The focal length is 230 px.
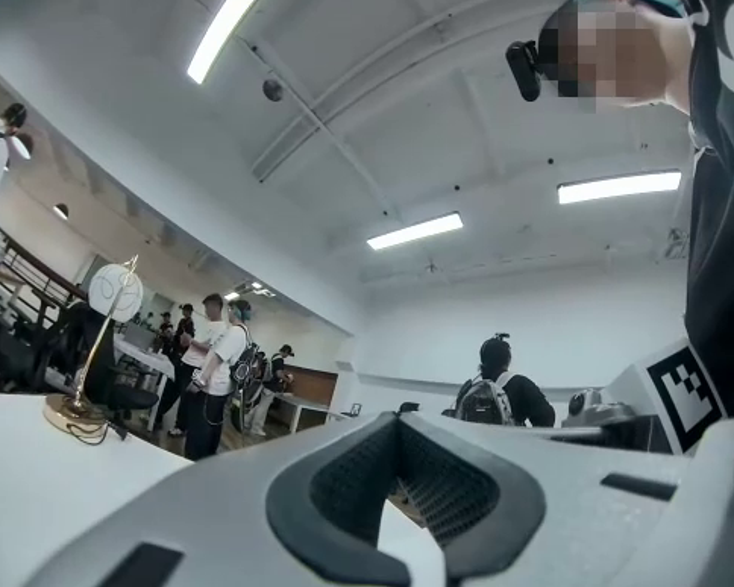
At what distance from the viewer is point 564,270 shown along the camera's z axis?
244.7 centimetres

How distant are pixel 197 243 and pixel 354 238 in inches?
86.86

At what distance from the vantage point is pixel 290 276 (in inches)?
131.32

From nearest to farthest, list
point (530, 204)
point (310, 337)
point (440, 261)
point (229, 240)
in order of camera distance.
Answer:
point (530, 204), point (229, 240), point (440, 261), point (310, 337)

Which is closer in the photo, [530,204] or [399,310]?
[530,204]

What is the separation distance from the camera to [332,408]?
3780mm

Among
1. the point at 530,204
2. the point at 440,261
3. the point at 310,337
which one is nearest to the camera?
the point at 530,204

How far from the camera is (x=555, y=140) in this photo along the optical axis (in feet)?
5.091

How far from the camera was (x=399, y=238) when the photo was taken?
2.559 m

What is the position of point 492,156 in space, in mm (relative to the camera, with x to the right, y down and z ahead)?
(1265, -1460, 1993)

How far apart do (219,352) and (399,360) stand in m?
2.503

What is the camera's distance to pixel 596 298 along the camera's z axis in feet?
6.671

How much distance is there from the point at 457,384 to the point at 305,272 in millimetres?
2759

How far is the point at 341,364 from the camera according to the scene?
4029mm

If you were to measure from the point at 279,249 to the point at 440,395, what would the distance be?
308.7 cm

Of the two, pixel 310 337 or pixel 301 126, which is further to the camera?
pixel 310 337

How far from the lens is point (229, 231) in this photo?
271.7cm

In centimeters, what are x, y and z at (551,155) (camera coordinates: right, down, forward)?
(180.2, -144.3, 168.4)

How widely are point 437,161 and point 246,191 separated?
249.5cm

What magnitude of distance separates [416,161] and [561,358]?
2.872 metres

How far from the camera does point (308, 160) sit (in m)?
2.587

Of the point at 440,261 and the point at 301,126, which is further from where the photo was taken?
the point at 440,261

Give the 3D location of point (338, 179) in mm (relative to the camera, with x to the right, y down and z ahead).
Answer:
(-388, -1490, 2866)
